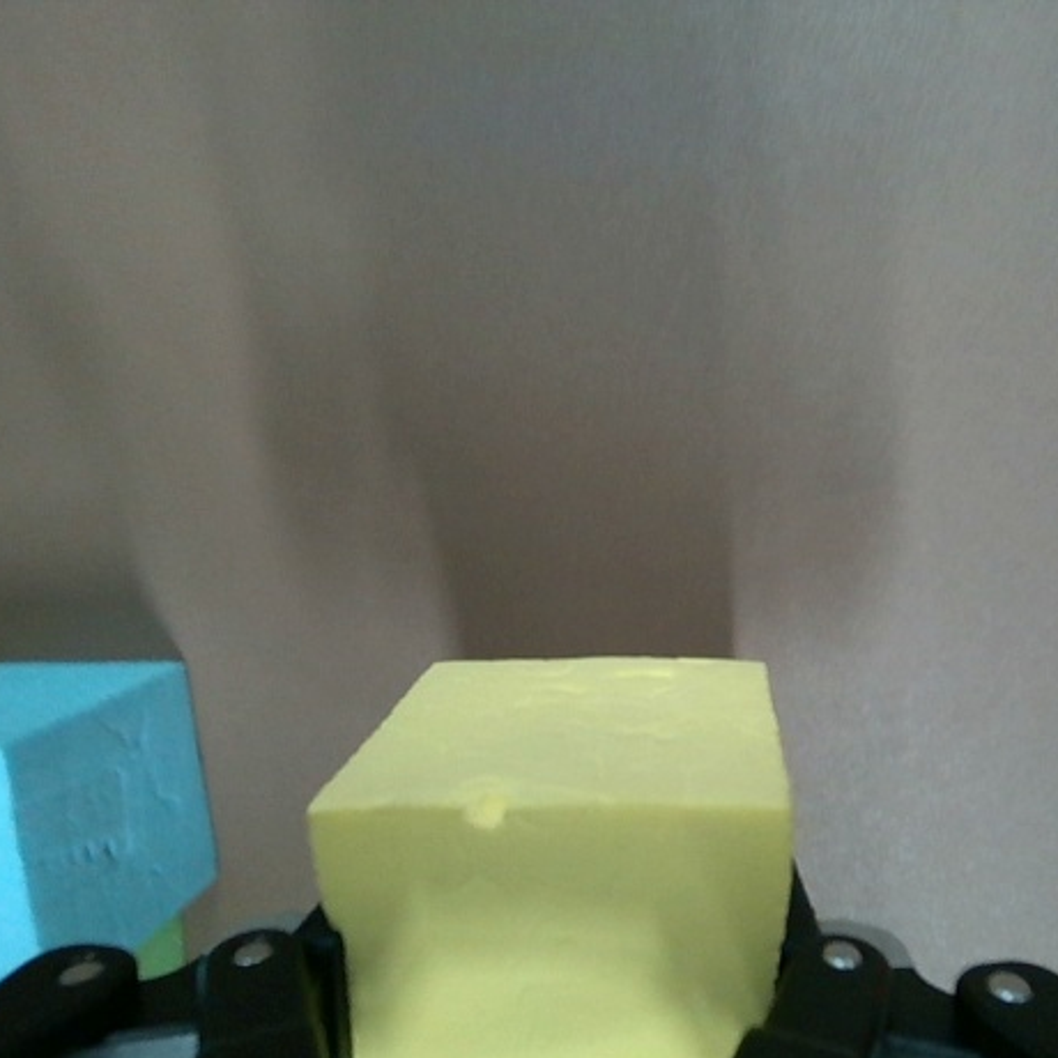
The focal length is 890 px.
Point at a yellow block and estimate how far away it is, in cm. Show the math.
Position in the image: (553, 849)
Edge pixels: (320, 880), (787, 880)
Size in pixels = 787 − 320 = 467 px
Real size ≈ 6.1 cm
Depth = focal length × real size ÷ size in pixels = 890 × 6.1 ÷ 467 = 11.6 cm
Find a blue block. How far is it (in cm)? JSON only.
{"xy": [51, 799], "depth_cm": 18.7}
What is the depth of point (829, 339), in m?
0.194
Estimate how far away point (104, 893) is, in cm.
20.0
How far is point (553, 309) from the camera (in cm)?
20.1
